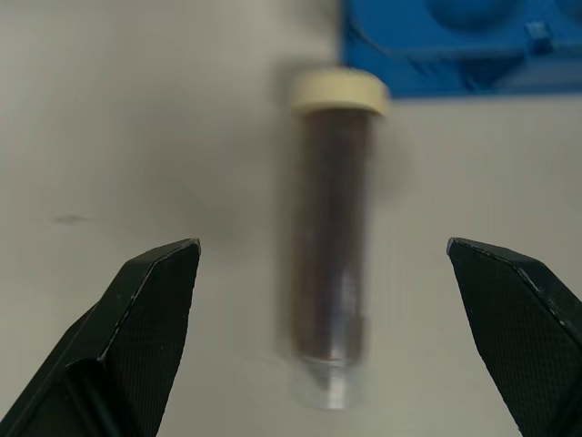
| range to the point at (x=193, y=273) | 0.09 meters. |
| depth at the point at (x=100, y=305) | 0.06 meters. |
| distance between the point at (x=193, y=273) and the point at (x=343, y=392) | 0.09 meters. |
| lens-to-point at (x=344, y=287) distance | 0.14 meters. |
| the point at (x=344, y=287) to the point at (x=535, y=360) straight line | 0.07 meters. |
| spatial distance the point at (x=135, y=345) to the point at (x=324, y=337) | 0.09 meters. |
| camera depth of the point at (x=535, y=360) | 0.07 meters. |
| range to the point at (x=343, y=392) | 0.15 meters. |
